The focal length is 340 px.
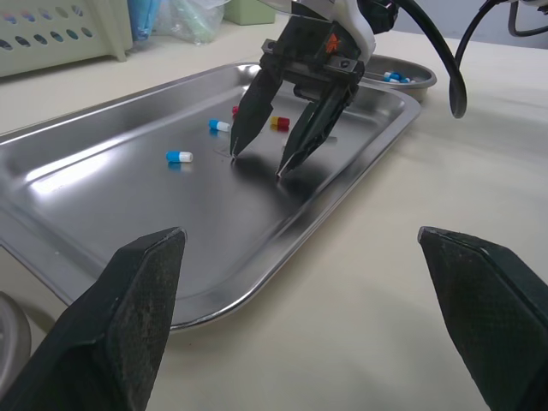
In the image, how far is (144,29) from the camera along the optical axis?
489 millimetres

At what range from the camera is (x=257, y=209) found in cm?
20.1

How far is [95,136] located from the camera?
26.1cm

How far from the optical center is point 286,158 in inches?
8.66

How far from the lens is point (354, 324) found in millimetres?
141

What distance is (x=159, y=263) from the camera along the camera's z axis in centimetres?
8.0

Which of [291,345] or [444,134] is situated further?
[444,134]

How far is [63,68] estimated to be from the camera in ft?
1.399

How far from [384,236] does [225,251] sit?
3.36 inches

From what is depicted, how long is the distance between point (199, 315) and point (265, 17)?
2.391 feet

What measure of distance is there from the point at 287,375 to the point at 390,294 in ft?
0.199

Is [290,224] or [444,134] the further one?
[444,134]

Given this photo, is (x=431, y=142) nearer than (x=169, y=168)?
No

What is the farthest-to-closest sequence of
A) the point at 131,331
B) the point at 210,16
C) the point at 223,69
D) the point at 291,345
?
the point at 210,16 > the point at 223,69 > the point at 291,345 > the point at 131,331

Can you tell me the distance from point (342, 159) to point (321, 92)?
0.051 metres

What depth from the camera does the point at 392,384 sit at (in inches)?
4.73

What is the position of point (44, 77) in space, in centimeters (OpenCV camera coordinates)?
(-27.6, -15.2, 39.7)

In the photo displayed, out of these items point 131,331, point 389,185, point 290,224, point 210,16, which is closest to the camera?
point 131,331

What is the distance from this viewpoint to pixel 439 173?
0.786 feet

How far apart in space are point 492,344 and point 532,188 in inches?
8.02

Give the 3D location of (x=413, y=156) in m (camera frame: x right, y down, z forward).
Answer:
(0.105, -0.038, 0.259)

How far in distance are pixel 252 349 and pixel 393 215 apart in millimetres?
116

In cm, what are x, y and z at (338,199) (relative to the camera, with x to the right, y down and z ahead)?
(3.2, -0.3, 17.8)
